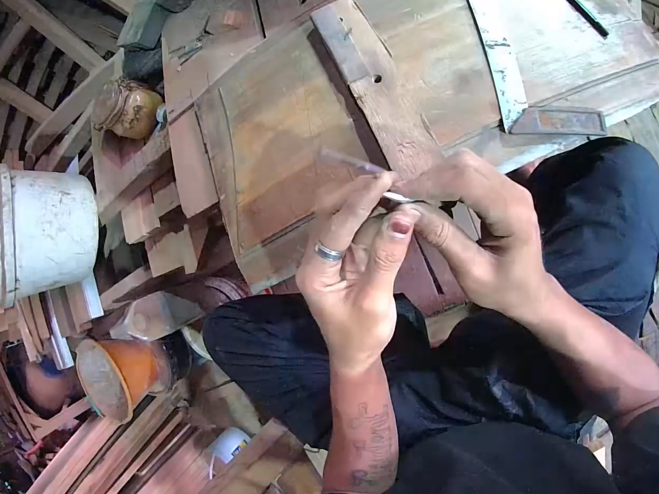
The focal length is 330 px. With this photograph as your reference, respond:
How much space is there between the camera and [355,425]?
0.27m

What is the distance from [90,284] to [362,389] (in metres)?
0.99

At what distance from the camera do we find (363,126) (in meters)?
0.30

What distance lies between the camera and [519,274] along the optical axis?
18.9cm

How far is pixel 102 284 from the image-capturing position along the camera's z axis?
4.392 feet

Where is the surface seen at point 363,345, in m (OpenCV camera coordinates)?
(0.024, 0.071, 0.226)

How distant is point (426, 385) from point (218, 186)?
0.36 metres

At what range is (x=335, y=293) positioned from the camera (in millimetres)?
219

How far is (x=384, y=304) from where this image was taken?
21.2cm

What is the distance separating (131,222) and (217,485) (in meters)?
0.55

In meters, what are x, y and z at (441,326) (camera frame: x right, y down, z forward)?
(0.167, 0.117, 0.454)

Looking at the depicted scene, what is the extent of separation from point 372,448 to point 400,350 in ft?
0.53

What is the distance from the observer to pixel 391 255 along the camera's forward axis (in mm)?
202

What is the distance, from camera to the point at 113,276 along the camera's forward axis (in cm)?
127.3

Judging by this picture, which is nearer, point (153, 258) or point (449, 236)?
point (449, 236)

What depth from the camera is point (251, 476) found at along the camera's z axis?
0.43 meters

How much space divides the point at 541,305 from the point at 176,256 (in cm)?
66.2

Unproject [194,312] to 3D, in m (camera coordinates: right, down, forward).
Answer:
(-0.358, 0.167, 0.797)

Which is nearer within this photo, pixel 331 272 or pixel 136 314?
pixel 331 272

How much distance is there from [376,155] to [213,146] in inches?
8.64
